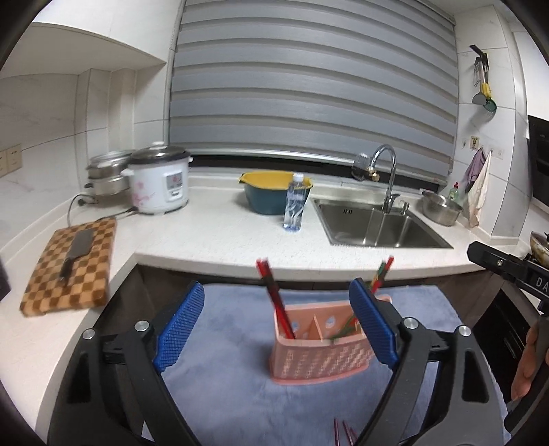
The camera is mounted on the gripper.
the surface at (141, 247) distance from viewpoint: 50.3 centimetres.
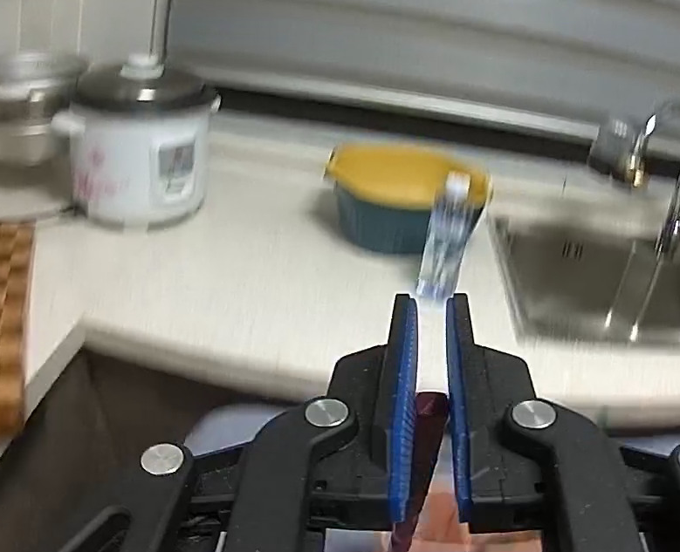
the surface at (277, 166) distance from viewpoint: 109.8 centimetres.
